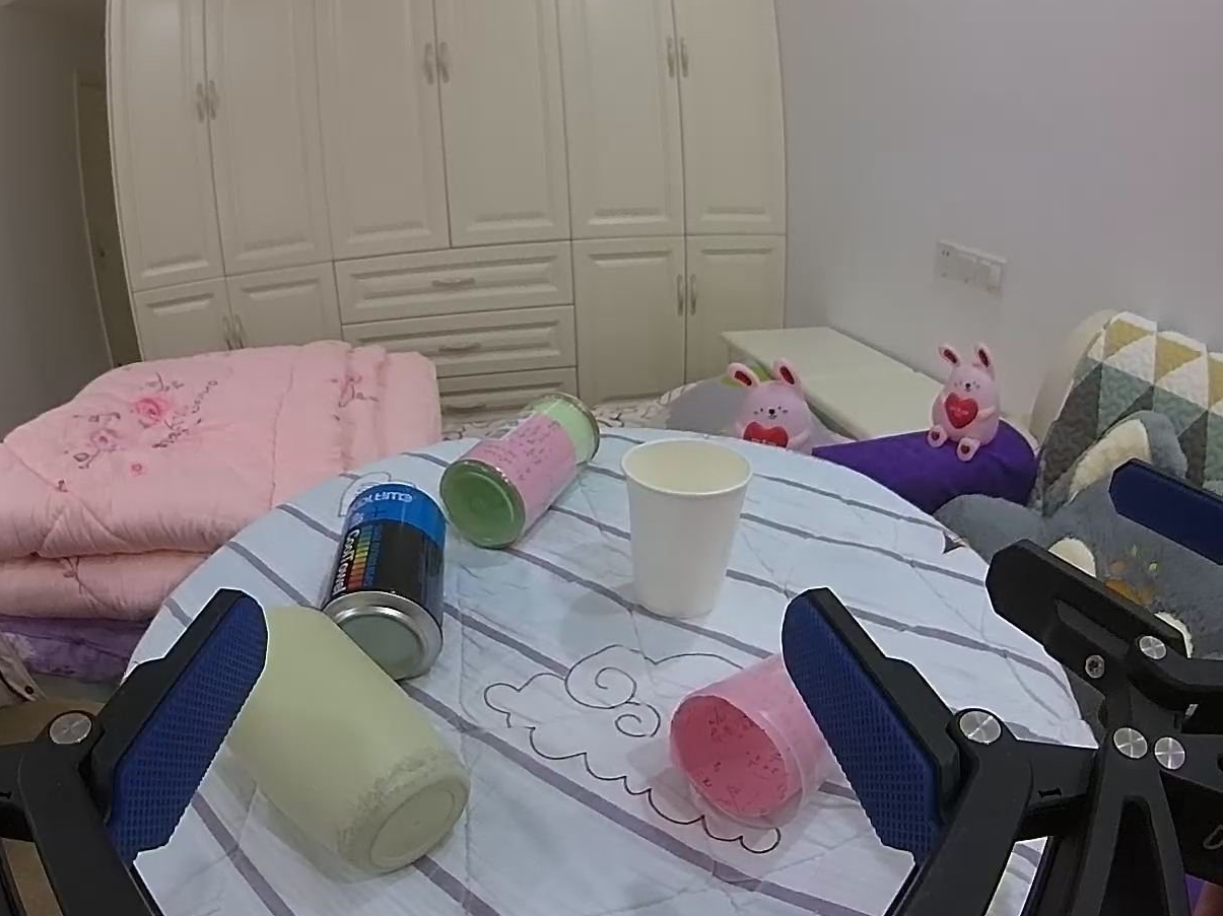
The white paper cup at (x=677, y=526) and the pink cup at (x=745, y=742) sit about 5.1 in from each other.
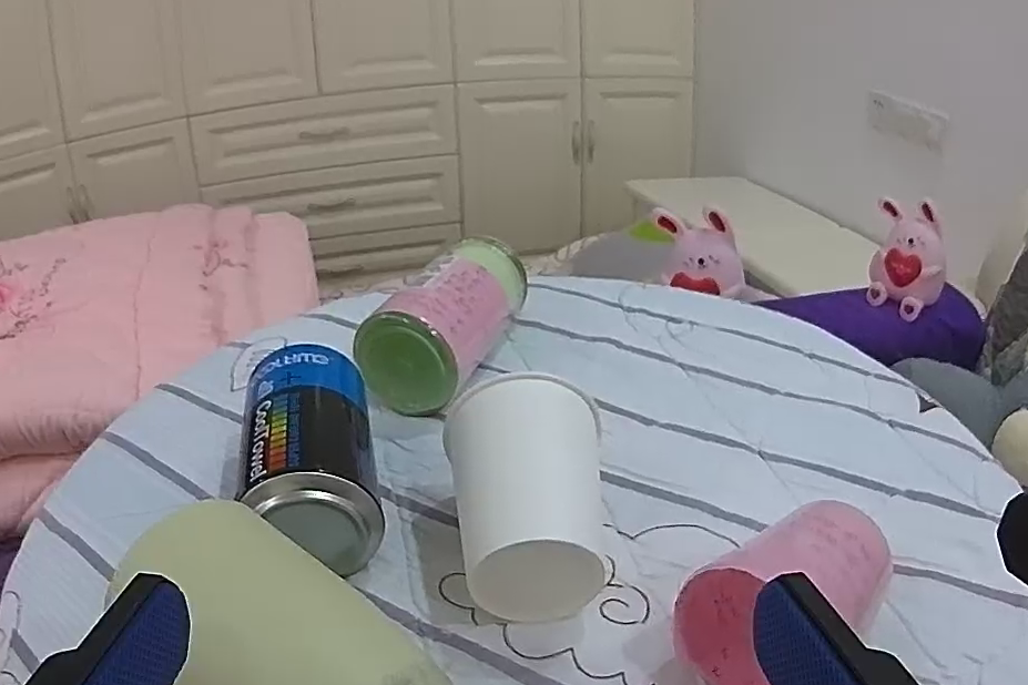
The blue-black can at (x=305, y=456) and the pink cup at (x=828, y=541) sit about 8.0 in from each other.
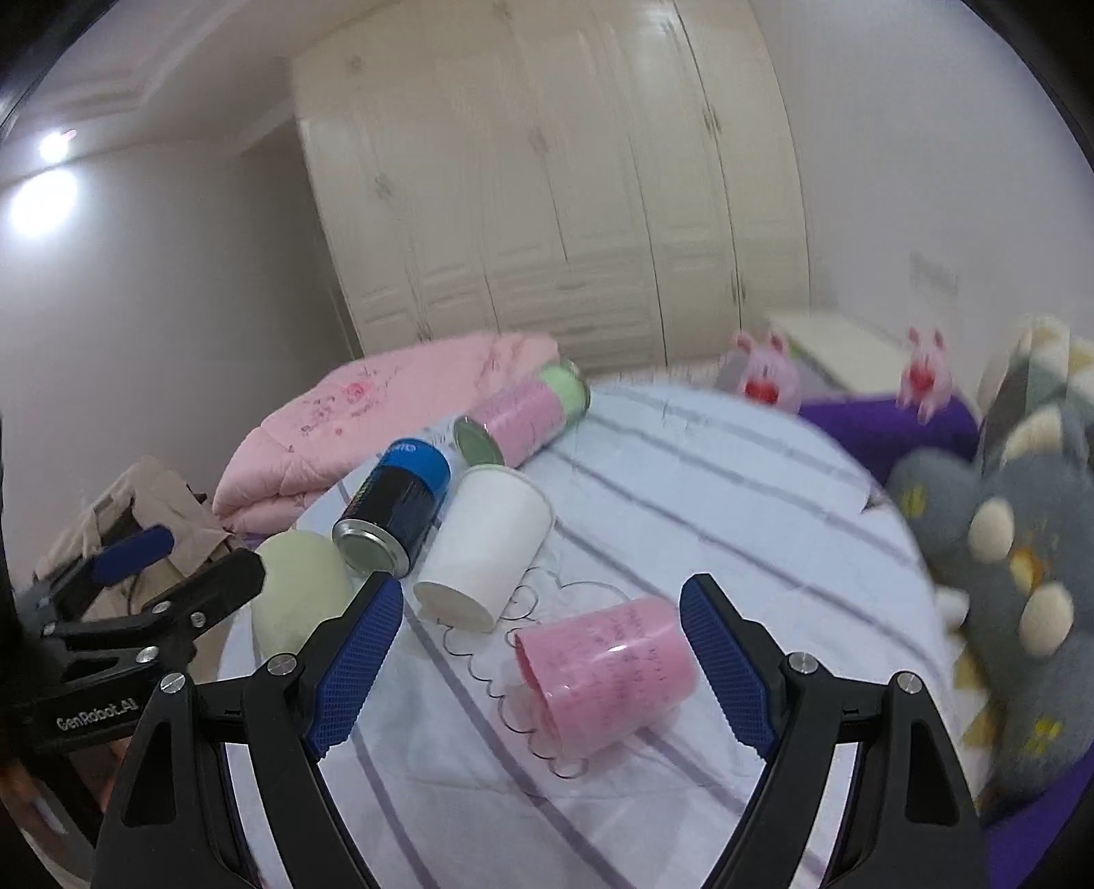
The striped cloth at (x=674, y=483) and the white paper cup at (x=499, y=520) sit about 6.0 in from each other.
